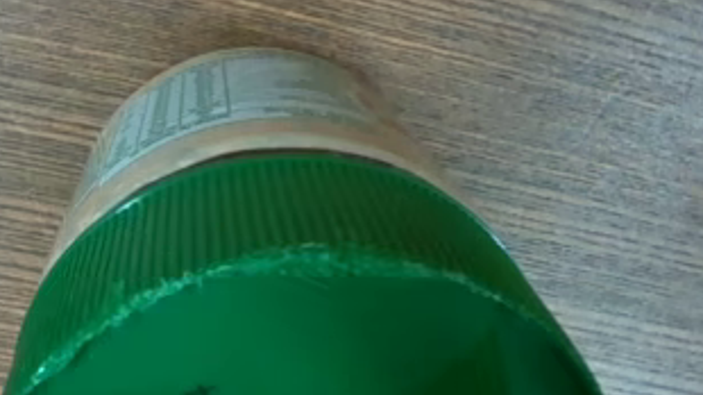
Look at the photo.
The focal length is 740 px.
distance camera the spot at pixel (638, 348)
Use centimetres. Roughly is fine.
About 19 cm
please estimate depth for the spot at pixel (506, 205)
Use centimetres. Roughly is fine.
About 16 cm
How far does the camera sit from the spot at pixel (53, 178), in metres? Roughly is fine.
About 0.14 m
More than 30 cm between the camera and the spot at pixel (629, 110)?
No
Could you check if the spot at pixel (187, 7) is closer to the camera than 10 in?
Yes
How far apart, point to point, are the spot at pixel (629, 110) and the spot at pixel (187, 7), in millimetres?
About 92 mm
